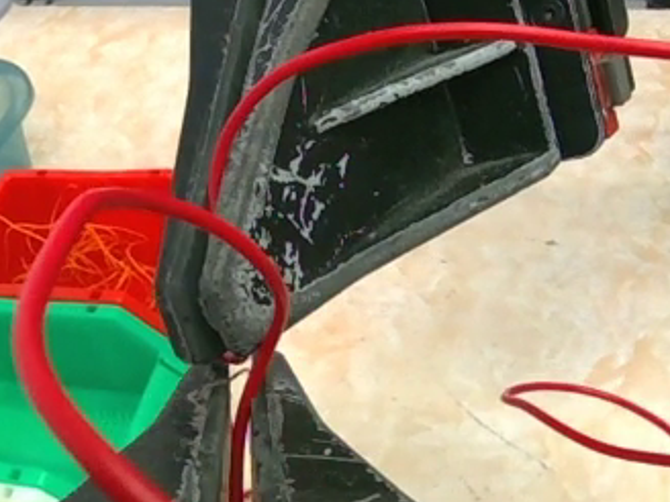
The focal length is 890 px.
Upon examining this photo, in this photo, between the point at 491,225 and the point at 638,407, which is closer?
the point at 638,407

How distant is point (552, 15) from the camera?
0.520ft

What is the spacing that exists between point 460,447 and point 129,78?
0.496 metres

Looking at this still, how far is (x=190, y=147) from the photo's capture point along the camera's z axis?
133mm

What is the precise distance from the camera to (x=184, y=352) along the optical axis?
4.85 inches

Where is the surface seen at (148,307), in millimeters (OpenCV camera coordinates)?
(-114, 34, 526)

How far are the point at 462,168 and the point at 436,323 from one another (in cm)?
41.1

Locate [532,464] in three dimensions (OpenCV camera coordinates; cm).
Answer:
(10.6, 11.7, 49.6)

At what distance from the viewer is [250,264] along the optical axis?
0.390ft

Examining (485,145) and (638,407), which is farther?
(638,407)

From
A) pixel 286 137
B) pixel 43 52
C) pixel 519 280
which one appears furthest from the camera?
pixel 43 52

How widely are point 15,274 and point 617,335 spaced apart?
15.42 inches

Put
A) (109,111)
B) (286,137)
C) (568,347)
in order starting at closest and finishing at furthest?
1. (286,137)
2. (568,347)
3. (109,111)

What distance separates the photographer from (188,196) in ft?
0.414

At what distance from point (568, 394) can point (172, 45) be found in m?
0.525

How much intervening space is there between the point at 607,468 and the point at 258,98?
42.3 centimetres

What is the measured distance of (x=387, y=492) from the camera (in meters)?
0.088

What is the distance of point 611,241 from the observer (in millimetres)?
600

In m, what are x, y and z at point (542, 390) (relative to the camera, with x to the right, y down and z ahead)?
(0.118, 0.081, 0.527)

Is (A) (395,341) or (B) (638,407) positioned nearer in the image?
(B) (638,407)

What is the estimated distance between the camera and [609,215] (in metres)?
0.615

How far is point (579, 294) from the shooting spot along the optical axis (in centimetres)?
57.2

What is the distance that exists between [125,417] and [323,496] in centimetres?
48.5
